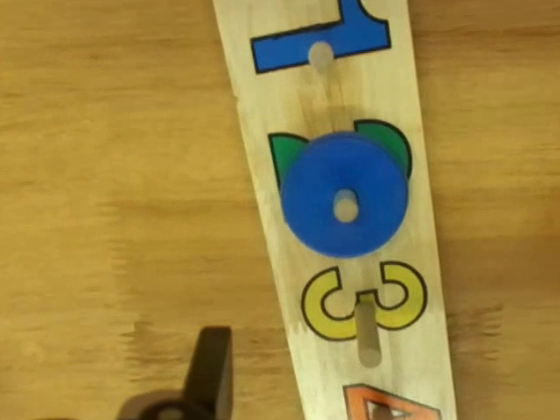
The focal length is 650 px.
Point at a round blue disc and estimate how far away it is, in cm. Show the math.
Position in the image: (344, 162)
Endpoints: (300, 152), (388, 240)
Span in the image = √((388 - 300)² + (240 - 152)²) = 124 px
Real span ≈ 3.8 cm
Depth = focal length · real span / span in the image = 650 · 3.8 / 124 = 19.9 cm
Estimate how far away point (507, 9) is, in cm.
18.9
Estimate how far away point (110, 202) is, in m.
0.22
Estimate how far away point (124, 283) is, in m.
0.23
